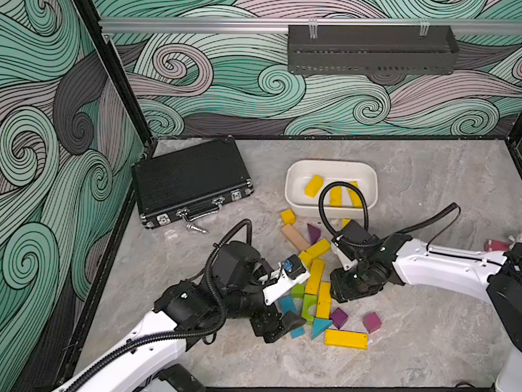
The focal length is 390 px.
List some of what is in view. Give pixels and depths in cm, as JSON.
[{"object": "magenta cube block", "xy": [372, 321], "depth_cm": 86.3}, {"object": "purple triangle block", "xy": [314, 233], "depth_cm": 99.5}, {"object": "yellow long block at front", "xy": [346, 339], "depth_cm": 83.6}, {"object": "black aluminium carrying case", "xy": [169, 185], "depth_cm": 104.0}, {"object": "purple cube block", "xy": [338, 317], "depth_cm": 85.6}]
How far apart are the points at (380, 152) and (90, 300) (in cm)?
88.1
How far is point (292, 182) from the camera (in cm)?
110.1
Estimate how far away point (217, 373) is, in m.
0.80
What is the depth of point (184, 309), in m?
0.55
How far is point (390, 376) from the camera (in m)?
0.80
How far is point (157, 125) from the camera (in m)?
1.25
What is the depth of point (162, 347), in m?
0.50
